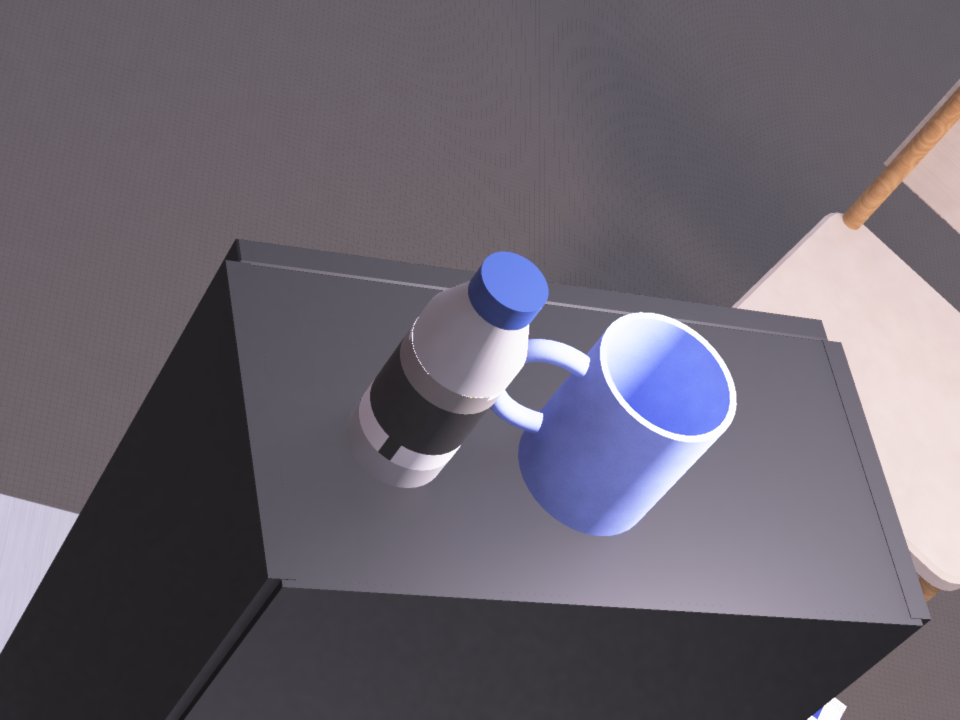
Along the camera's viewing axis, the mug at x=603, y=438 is 90 centimeters out.
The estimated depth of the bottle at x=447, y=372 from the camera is 85 centimeters.
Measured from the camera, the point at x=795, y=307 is 267 centimeters away.
